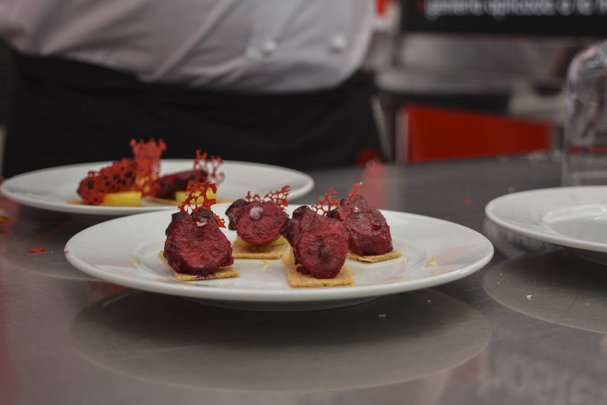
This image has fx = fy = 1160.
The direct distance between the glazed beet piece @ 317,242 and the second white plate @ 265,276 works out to four centimetres.
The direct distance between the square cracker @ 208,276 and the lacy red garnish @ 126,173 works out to twenty-seven centimetres.
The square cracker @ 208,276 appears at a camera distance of seventy-three centimetres.
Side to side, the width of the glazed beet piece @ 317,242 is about four centimetres.
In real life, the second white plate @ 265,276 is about twenty-seven centimetres long.
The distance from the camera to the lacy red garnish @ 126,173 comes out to ninety-seven centimetres.
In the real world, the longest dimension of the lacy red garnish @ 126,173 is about eight centimetres.
